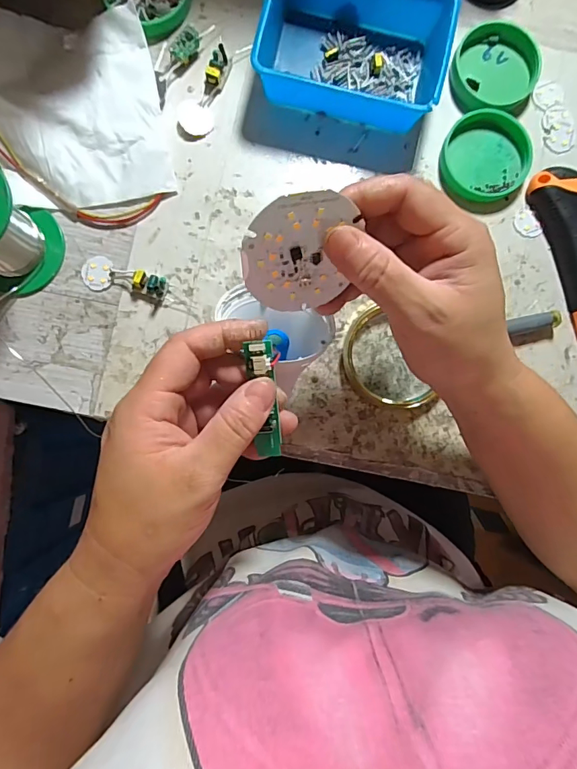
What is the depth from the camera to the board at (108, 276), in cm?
31.4
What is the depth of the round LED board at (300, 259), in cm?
20.8
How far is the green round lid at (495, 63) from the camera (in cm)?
33.1
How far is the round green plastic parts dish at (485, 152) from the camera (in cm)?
33.0
